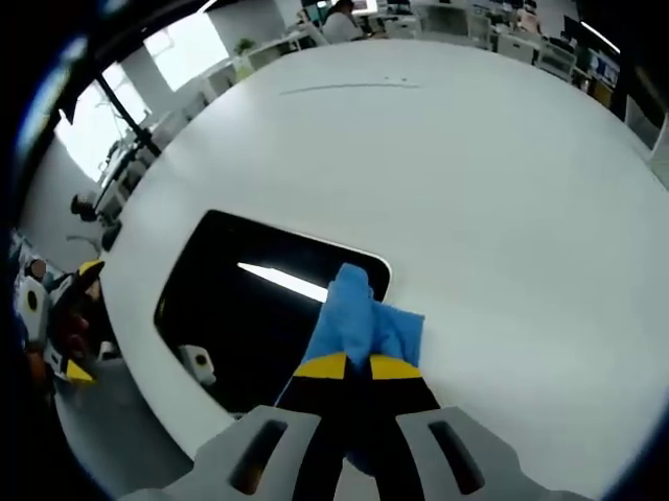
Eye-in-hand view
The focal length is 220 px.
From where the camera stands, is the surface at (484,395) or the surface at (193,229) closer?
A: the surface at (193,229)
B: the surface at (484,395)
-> B: the surface at (484,395)
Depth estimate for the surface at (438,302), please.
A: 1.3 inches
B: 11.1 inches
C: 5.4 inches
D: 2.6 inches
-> C: 5.4 inches
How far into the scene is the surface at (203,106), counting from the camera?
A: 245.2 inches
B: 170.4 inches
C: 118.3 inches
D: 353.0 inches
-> C: 118.3 inches
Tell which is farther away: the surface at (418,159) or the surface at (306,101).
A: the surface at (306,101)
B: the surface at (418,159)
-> A: the surface at (306,101)
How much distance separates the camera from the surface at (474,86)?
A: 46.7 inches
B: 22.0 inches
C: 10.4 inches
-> C: 10.4 inches
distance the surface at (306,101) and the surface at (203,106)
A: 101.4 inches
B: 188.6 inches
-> B: 188.6 inches
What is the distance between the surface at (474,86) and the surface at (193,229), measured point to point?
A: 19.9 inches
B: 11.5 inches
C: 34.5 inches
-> A: 19.9 inches
